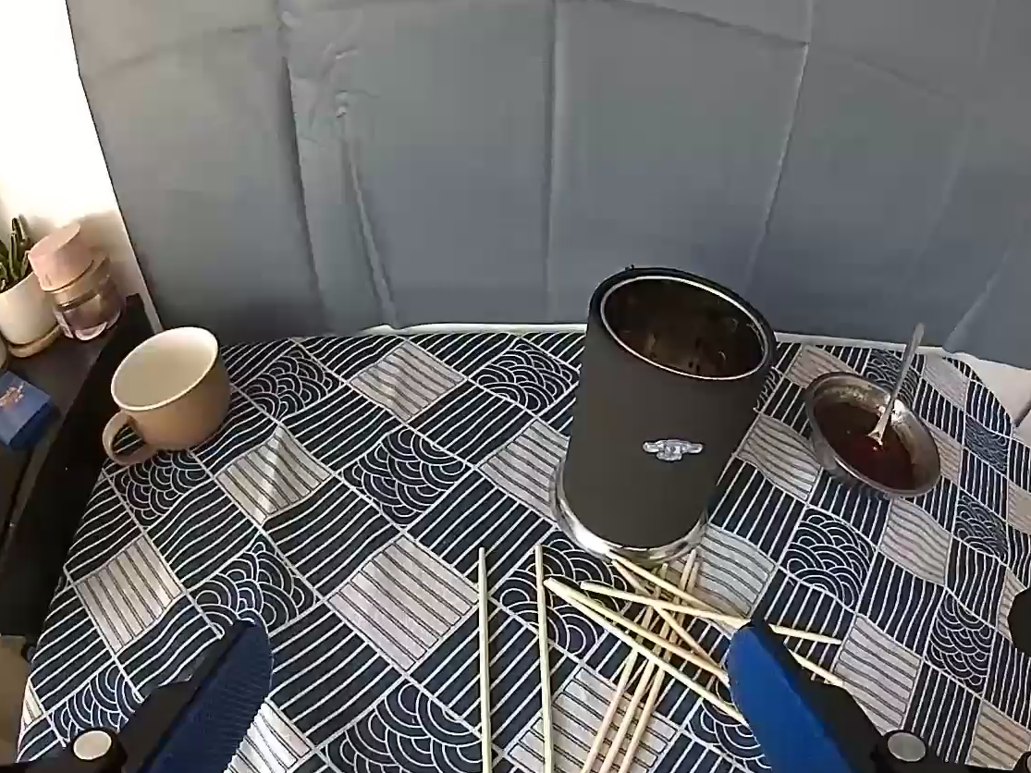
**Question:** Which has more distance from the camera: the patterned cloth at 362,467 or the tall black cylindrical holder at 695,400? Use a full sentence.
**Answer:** Of the tall black cylindrical holder at 695,400 and the patterned cloth at 362,467, the more remote from the camera is the patterned cloth.

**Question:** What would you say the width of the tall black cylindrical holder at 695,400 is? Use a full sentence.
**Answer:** Edge to edge, the tall black cylindrical holder at 695,400 spans 9.9 cm.

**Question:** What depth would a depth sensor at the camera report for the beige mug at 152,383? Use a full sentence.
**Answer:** The beige mug at 152,383 lies at roughly 40.6 cm from the camera.

